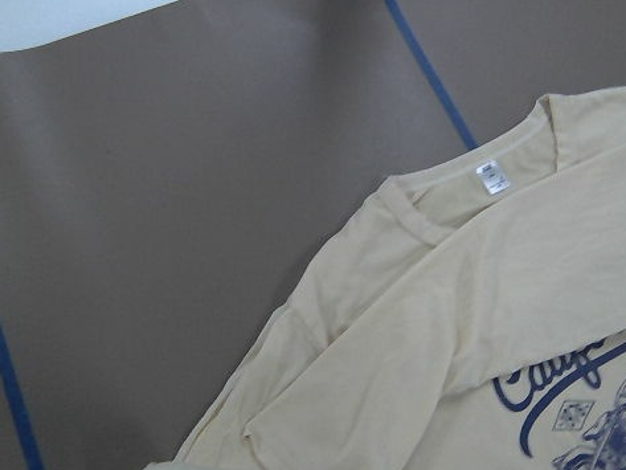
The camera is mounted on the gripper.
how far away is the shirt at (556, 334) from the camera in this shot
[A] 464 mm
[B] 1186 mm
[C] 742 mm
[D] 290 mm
[A] 464 mm
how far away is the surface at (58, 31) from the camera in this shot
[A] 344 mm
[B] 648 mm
[B] 648 mm
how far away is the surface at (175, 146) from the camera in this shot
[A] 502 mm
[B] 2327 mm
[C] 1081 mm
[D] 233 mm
[A] 502 mm
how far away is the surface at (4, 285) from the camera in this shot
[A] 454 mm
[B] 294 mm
[A] 454 mm
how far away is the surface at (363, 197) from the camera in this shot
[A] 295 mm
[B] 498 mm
[B] 498 mm
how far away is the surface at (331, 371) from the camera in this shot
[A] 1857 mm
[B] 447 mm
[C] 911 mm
[B] 447 mm
